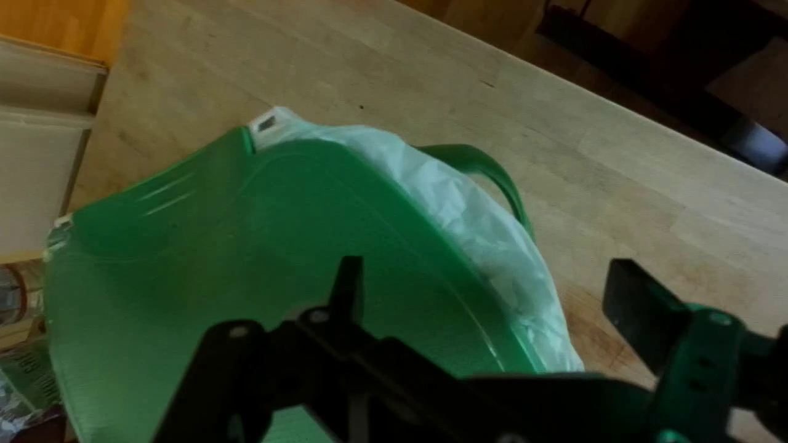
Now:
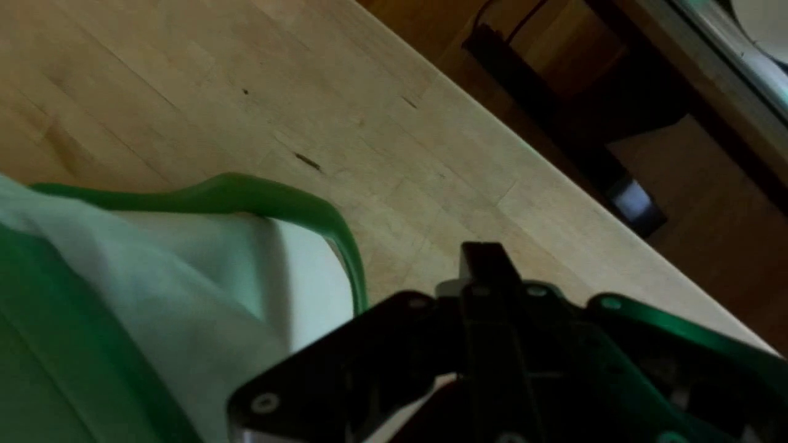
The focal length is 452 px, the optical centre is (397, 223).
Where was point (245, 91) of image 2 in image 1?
[361, 106]
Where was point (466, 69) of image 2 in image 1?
[545, 52]
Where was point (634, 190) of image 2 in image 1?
[758, 132]
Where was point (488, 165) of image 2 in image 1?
[562, 118]
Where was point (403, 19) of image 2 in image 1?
[474, 23]
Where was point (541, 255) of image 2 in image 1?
[624, 182]
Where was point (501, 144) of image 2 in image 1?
[570, 98]
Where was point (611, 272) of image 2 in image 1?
[692, 185]
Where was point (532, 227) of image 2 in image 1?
[611, 161]
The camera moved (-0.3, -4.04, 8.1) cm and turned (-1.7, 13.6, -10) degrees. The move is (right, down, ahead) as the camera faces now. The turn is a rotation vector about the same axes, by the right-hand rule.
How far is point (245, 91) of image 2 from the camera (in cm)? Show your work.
In image 1: (361, 106)
Lens distortion: small
With the camera's turn undone = (361, 106) rotated by (1.7, -13.6, 10) degrees = (272, 72)
Shift in x = 272 - 245 = 27 px
Pixels from centre = 272 - 397 = -125 px
Depth = (focal length · move right - pixels from centre · move ahead) / shift = (452 · (-0.3) - (-125) · 8.1) / 27 = (-135.6 - (-1012.5)) / 27 = 876.9 / 27 = 32.5 cm
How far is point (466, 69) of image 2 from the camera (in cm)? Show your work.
In image 1: (545, 52)
Lens distortion: small
With the camera's turn undone = (545, 52) rotated by (1.7, -13.6, 10) degrees = (461, 64)
Shift in x = 461 - 466 = -5 px, too small to triangulate
Depth by eye ≈ 118.4 cm
